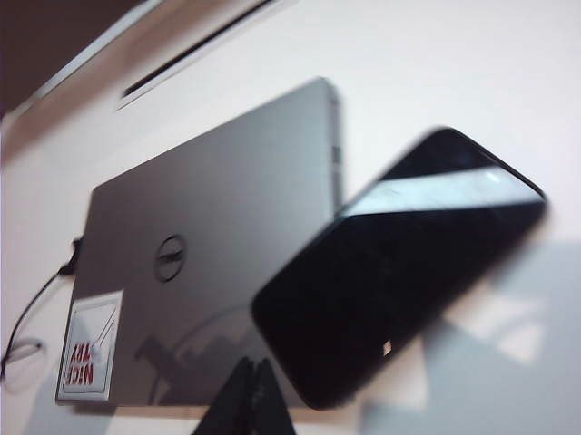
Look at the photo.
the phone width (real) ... 3 inches
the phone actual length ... 6 inches
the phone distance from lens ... 9 inches
